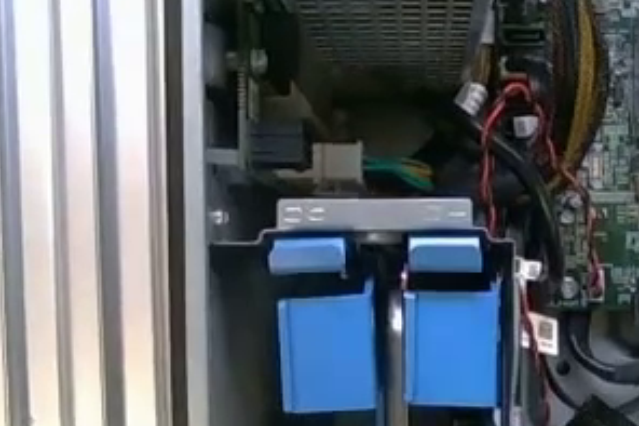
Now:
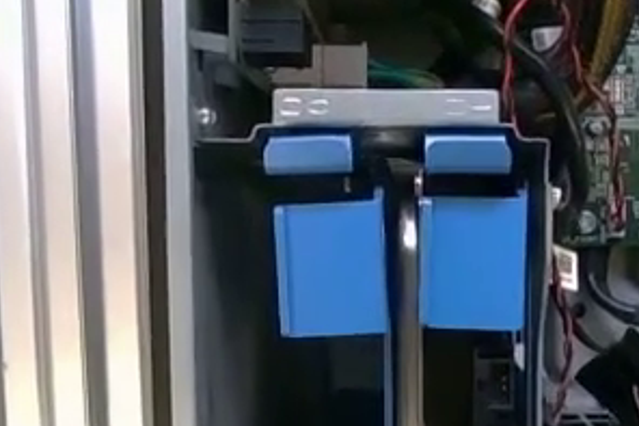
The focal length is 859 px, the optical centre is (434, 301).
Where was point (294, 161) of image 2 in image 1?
[295, 262]
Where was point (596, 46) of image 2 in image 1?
[569, 137]
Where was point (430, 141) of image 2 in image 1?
[413, 243]
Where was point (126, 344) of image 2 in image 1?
[143, 402]
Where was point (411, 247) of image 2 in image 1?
[398, 331]
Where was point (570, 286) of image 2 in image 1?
[551, 351]
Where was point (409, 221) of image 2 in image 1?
[396, 309]
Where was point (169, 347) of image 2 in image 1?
[187, 424]
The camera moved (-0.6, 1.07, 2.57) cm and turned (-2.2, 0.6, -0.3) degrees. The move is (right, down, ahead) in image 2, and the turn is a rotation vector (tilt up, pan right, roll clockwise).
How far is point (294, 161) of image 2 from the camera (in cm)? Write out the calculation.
In image 1: (295, 262)
Lens distortion: small
Corrected for the turn = (295, 262) rotated by (2.2, -0.6, 0.3) degrees = (286, 228)
Shift in y = 228 − 161 = 67 px
Pixels from centre = 228 − 301 = -73 px
Depth = (focal length × move down − pixels from centre × move ahead) / shift = (859 × 1.07 − (-73) × 2.57) / 67 = (919.13 − (-187.61)) / 67 = 1106.74 / 67 = 16.5 cm
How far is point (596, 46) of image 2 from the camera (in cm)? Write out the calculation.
In image 1: (569, 137)
Lens distortion: small
Corrected for the turn = (569, 137) rotated by (2.2, -0.6, 0.3) degrees = (562, 104)
Shift in y = 104 − 46 = 58 px
Pixels from centre = 104 − 301 = -197 px
Depth = (focal length × move down − pixels from centre × move ahead) / shift = (859 × 1.07 − (-197) × 2.57) / 58 = (919.13 − (-506.29)) / 58 = 1425.42 / 58 = 24.6 cm
